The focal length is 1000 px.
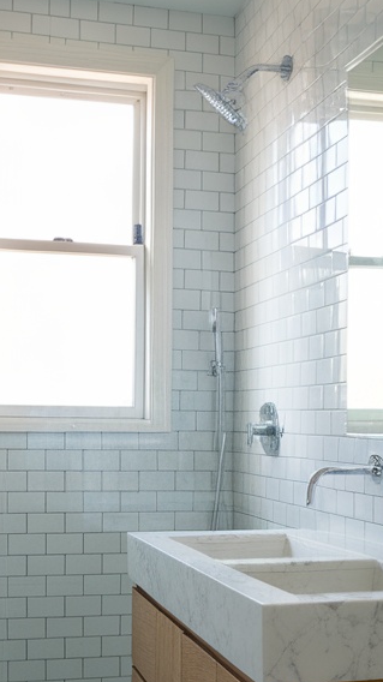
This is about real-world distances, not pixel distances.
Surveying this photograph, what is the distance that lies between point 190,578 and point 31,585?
5.57 ft

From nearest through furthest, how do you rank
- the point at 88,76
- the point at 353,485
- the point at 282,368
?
1. the point at 353,485
2. the point at 282,368
3. the point at 88,76

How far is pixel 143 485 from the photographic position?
12.8 feet

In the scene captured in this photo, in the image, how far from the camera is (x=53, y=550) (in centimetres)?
378

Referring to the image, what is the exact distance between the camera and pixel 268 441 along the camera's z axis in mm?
3534

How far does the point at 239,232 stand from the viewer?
161 inches

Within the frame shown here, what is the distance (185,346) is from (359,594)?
91.4 inches

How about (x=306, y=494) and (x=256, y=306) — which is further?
(x=256, y=306)

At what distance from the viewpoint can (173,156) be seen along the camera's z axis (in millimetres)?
4102

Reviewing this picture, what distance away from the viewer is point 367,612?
5.63 feet

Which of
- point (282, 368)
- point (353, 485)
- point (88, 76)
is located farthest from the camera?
point (88, 76)

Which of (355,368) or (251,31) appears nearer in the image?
(355,368)

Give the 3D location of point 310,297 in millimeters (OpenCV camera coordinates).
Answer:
(379, -134, 3215)

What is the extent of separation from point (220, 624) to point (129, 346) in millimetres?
2156

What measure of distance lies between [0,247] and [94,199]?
1.39 feet

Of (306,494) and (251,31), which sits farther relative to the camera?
(251,31)

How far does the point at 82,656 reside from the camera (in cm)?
375

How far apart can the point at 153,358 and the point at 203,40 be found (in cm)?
130

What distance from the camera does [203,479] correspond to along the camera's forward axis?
3969mm

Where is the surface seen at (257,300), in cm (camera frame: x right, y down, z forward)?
(25, -15, 383)

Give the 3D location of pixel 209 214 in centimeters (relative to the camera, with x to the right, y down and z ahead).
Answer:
(7, -50, 413)

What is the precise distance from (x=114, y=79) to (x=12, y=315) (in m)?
1.03

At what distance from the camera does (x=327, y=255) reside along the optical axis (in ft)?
10.1
